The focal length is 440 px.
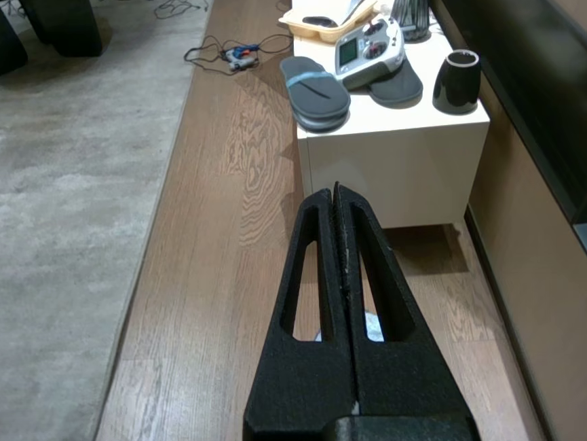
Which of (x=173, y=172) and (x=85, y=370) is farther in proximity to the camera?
(x=173, y=172)

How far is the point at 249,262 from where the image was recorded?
46.08 inches

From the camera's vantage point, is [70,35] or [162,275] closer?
[162,275]

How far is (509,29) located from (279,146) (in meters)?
0.802

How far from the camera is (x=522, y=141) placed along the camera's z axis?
2.661ft

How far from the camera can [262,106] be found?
5.439 ft

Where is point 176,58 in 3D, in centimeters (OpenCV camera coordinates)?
(-53.1, -72.8, 195.8)

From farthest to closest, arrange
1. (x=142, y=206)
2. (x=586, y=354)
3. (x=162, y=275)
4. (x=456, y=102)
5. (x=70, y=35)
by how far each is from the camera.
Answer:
1. (x=70, y=35)
2. (x=142, y=206)
3. (x=162, y=275)
4. (x=456, y=102)
5. (x=586, y=354)

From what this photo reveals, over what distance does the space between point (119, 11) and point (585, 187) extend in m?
2.455

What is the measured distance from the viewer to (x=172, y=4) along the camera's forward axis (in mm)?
2375

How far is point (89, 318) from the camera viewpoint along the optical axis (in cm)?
109.0

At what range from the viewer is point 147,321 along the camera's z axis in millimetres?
1078

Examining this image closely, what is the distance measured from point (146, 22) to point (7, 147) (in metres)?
1.026

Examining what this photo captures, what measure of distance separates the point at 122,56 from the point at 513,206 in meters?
1.837

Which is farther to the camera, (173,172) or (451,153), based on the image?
(173,172)

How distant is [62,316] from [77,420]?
0.941 ft

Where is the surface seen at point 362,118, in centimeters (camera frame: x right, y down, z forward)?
(13.7, -20.8, 88.6)

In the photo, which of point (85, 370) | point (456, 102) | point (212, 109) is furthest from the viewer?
point (212, 109)

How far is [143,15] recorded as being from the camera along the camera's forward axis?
2.309 meters

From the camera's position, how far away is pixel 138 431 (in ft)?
2.966

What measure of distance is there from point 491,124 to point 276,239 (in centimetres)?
61.1

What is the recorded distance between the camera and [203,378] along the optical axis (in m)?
0.967

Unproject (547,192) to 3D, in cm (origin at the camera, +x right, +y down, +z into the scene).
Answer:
(44.0, -4.9, 75.2)
